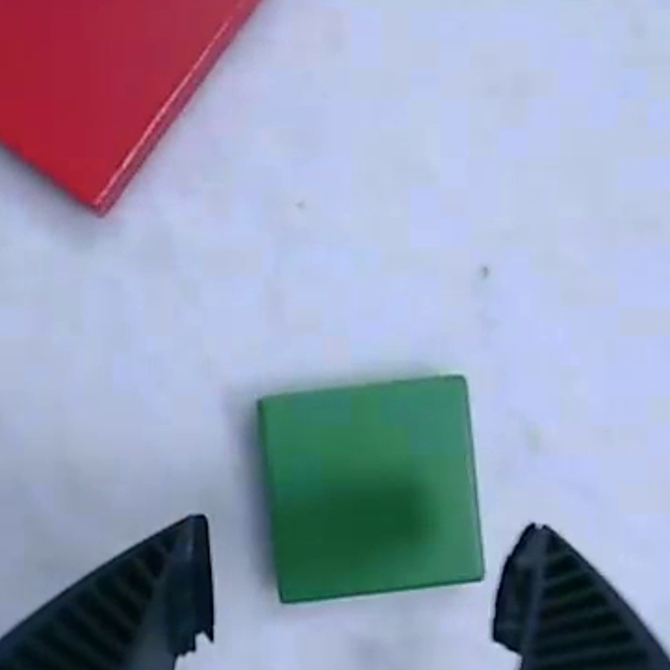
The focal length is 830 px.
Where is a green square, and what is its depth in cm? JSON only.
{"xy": [366, 487], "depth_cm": 13.9}
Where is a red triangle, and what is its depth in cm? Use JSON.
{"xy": [38, 56], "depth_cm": 13.5}
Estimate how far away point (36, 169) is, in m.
0.142
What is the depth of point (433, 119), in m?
0.141
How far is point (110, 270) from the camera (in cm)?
14.4
